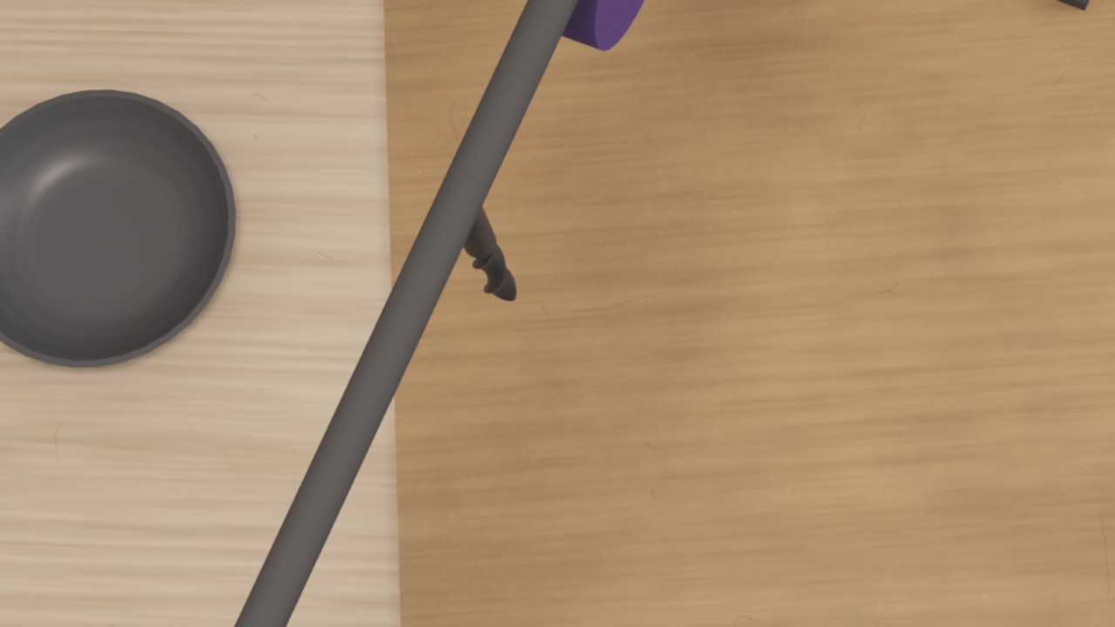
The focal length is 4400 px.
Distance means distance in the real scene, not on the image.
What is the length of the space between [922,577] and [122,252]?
35.2 centimetres

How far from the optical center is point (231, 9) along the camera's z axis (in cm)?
181.9

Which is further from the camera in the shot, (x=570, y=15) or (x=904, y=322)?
(x=904, y=322)

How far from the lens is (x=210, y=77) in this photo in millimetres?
1812

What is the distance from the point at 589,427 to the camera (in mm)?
1747

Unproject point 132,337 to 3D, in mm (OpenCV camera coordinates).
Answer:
(-171, 10, 1770)

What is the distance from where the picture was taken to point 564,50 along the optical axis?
1794mm

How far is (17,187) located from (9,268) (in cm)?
3.4

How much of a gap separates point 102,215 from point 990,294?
36.3 centimetres

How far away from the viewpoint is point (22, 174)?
179.9cm

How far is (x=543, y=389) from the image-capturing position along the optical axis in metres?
1.754

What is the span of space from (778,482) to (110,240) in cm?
29.2

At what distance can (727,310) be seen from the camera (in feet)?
5.755

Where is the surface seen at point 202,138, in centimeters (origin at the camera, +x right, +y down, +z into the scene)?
(-14.4, -7.1, 177.9)

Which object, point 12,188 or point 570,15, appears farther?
point 12,188

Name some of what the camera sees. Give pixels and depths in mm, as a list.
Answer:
- bowl [107, 227]: 1794 mm

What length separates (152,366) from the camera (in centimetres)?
177.9
